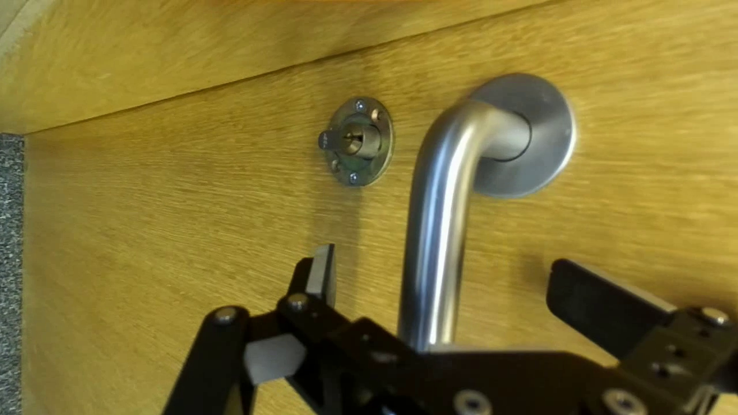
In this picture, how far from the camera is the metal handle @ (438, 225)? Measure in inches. 4.6 in
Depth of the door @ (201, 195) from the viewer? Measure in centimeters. 32.5 cm
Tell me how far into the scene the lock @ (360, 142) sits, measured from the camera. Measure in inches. 7.5 in
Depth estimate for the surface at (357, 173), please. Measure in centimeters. 20.9 cm
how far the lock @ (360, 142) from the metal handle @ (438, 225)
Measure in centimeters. 8.6 cm
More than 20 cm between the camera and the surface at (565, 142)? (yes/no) no
